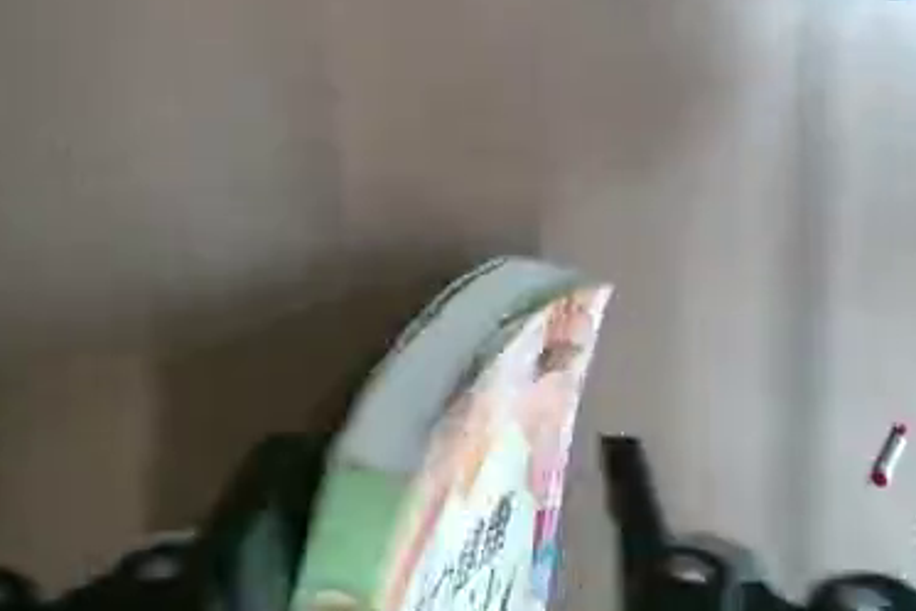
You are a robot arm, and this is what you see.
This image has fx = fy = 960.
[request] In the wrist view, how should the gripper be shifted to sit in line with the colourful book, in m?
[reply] 0.007 metres left; 0.024 metres down
